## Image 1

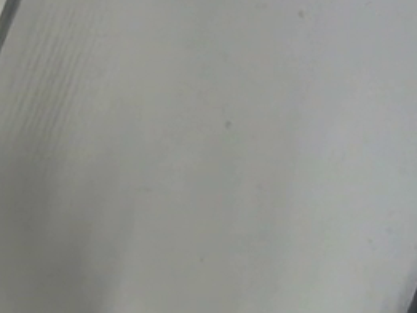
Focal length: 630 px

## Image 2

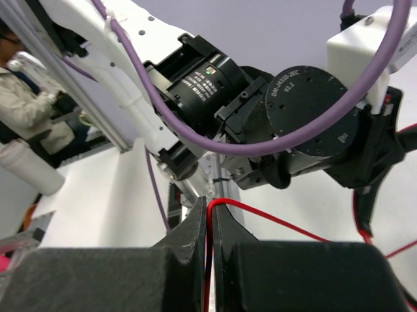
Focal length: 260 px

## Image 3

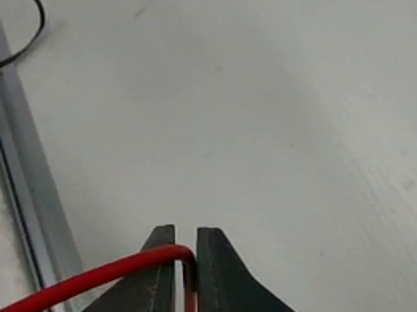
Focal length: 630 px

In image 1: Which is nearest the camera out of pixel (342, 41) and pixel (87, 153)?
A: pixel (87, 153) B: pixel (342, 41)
A
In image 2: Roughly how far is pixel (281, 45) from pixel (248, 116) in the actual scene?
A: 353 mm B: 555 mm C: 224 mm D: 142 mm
B
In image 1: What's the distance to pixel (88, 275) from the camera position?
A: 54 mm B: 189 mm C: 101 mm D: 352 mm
D
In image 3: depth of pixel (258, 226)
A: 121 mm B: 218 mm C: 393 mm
C
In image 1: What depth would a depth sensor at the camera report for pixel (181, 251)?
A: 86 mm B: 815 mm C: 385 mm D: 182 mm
C
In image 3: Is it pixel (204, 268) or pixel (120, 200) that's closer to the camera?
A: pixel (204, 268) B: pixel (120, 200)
A
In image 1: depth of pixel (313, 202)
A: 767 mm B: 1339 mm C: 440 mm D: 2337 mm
C
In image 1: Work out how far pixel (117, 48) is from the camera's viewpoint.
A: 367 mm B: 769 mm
A
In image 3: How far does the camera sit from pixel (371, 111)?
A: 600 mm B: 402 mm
B
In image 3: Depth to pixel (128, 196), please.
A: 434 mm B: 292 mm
A
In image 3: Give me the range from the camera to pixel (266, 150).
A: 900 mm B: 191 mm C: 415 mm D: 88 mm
C
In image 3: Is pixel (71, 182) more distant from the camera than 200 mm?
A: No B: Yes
B
